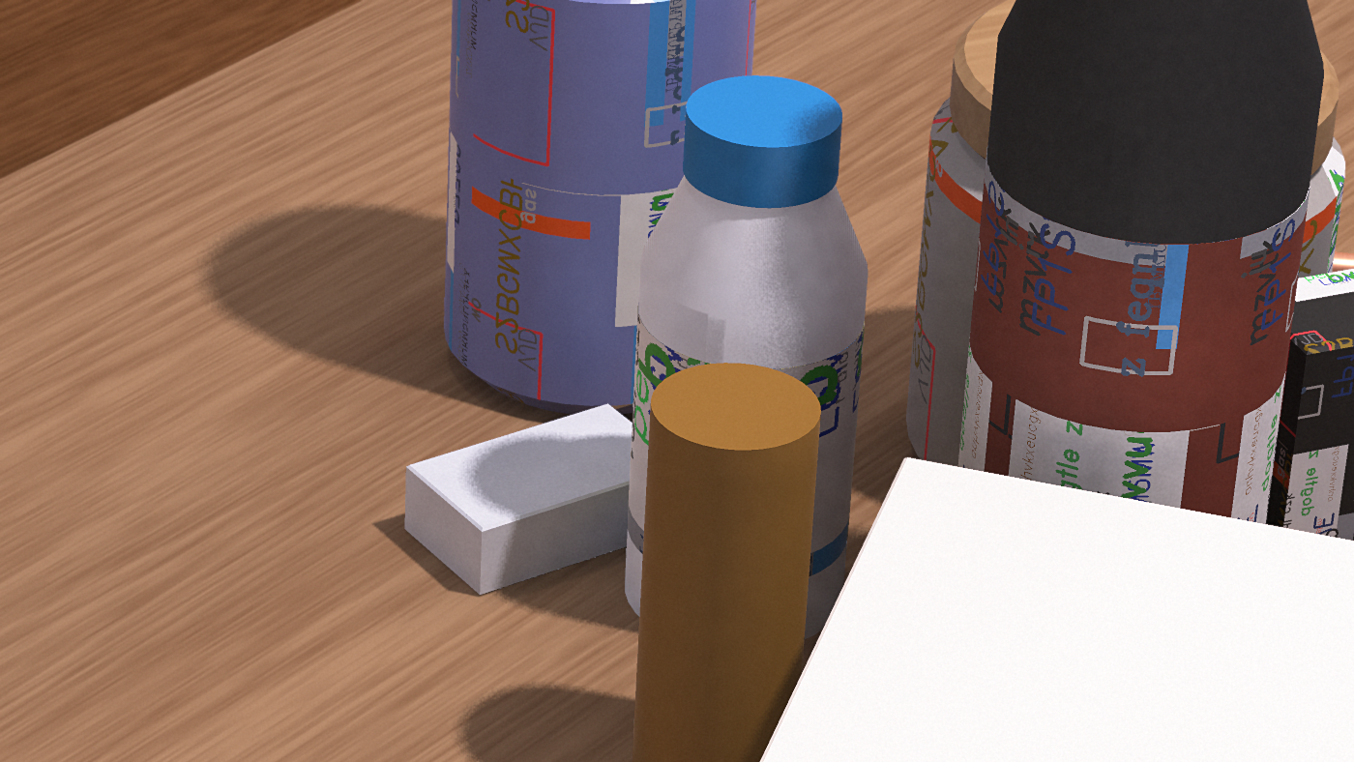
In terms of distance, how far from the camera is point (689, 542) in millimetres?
852

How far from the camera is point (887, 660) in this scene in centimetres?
79.8

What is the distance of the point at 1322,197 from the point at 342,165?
26.0cm

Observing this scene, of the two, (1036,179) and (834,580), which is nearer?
(1036,179)

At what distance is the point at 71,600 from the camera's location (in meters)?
0.931

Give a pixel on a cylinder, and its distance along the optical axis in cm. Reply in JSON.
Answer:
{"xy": [723, 561], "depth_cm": 85.2}

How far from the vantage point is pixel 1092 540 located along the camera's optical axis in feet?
2.740

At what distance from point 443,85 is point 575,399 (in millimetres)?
163

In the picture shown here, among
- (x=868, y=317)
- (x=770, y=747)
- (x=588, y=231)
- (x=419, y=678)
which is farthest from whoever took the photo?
(x=868, y=317)

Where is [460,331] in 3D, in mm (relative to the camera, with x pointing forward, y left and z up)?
(1004, 47, 11)

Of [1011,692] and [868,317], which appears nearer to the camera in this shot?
[1011,692]

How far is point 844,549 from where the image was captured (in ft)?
3.065

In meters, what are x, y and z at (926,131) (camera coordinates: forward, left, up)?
(1.125, -0.060, 0.060)

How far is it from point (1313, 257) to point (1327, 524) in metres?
0.057

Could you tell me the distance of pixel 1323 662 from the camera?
0.804 meters

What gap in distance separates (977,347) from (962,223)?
72 millimetres

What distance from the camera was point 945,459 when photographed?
3.186 ft

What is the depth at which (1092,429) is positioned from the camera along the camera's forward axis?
861 millimetres
